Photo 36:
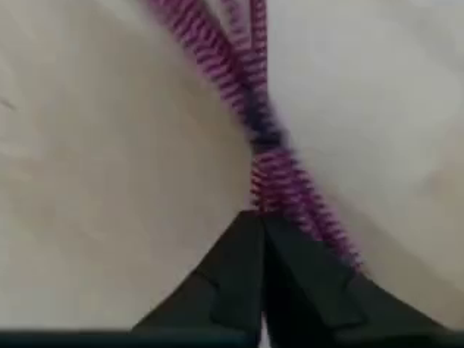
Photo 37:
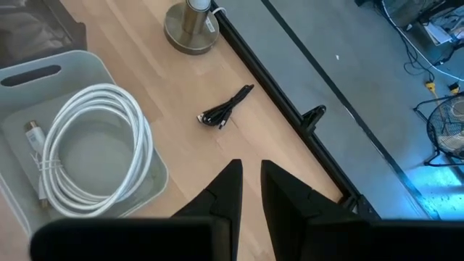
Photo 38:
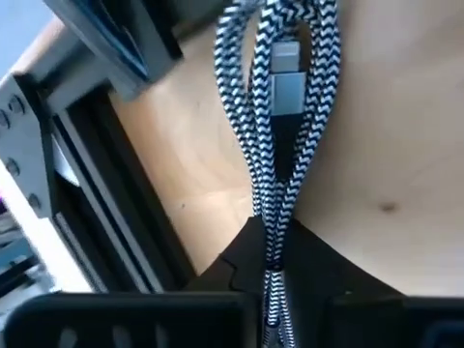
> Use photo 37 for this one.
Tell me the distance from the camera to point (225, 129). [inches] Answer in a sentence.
From the look of it, point (225, 129) is 15.9 inches from the camera.
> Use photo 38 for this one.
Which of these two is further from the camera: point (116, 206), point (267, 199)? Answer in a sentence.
From the camera's viewpoint, the farther of point (116, 206) and point (267, 199) is point (116, 206).
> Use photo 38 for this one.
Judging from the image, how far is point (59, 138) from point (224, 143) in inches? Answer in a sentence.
The actual distance between point (59, 138) and point (224, 143) is close to 2.8 inches.
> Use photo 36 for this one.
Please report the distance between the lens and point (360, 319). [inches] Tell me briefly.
The photo places point (360, 319) at a depth of 2.5 inches.
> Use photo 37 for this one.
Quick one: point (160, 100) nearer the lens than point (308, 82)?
yes
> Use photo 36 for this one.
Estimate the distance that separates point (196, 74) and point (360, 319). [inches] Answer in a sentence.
The actual distance between point (196, 74) and point (360, 319) is close to 2.8 inches.
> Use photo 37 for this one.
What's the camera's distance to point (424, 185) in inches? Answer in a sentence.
Relative to the camera, point (424, 185) sits at a depth of 74.8 inches.
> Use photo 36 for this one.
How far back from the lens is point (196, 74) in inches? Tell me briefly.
Point (196, 74) appears at a camera distance of 4.5 inches.
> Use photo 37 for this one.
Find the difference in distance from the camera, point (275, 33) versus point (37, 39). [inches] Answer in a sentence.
The camera's distance to point (275, 33) is greater than its distance to point (37, 39) by 56.8 inches.
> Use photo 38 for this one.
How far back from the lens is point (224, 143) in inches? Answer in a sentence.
From where the picture was taken, point (224, 143) is about 4.3 inches away.
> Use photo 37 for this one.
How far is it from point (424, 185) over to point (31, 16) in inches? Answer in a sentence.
Point (31, 16) lies at a distance from point (424, 185) of about 98.7 inches.
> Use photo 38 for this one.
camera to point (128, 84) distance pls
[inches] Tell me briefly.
Point (128, 84) is at a depth of 3.3 inches.
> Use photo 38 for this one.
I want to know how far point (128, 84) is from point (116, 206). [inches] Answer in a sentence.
A straight line from point (128, 84) to point (116, 206) would be 2.5 inches long.
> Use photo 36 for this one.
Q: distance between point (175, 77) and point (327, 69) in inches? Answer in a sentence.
Measured point to point, point (175, 77) and point (327, 69) are 1.5 inches apart.
